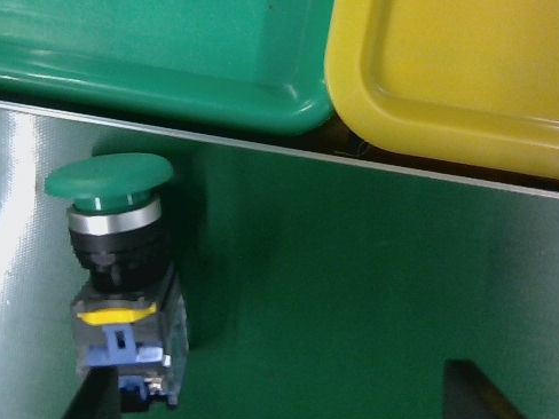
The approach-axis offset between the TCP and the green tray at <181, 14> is 0.096 metres.
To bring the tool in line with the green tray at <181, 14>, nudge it left.
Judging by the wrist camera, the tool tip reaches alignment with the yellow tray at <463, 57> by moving up.
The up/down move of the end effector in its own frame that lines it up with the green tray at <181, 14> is 0.125 metres up.
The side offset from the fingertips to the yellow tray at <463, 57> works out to 0.090 metres to the right.
